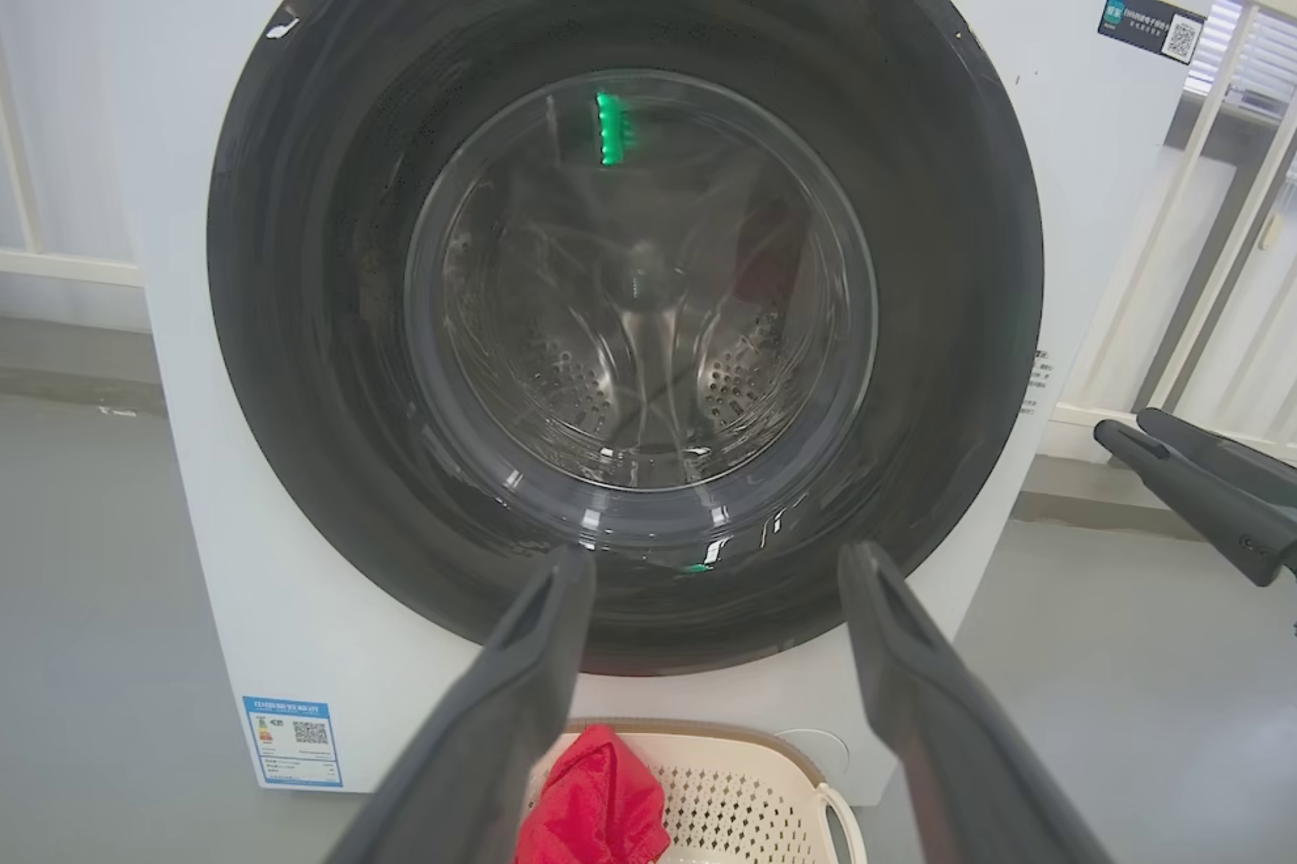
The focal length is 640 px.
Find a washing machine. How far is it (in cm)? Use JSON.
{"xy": [628, 270], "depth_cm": 40.5}
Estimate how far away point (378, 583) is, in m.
0.420
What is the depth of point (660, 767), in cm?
53.7
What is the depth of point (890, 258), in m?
0.376
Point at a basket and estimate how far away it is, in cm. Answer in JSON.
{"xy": [750, 796], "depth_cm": 54.5}
